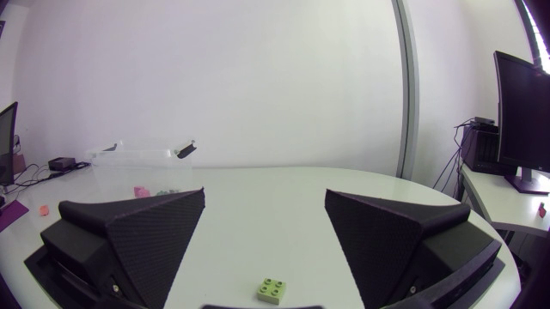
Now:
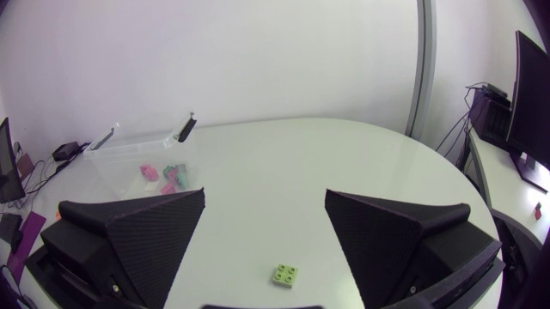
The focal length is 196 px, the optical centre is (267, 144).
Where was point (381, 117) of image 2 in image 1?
[373, 165]
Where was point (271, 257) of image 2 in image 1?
[257, 274]
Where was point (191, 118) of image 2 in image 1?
[191, 144]
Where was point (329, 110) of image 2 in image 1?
[321, 159]
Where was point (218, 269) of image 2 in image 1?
[199, 282]
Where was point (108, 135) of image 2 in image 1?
[111, 148]
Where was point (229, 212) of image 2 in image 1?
[218, 234]
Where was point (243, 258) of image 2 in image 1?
[227, 274]
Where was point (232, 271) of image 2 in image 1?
[213, 284]
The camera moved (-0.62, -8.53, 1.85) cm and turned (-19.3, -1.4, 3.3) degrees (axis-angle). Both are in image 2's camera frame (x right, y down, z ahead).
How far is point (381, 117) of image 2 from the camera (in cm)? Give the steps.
Match in image 1: (373, 165)
Lens distortion: too large to triangulate
Depth by eye ≈ 80.9 cm
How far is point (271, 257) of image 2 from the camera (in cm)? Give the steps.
Match in image 1: (257, 274)
Lens distortion: too large to triangulate
Depth by eye ≈ 29.5 cm
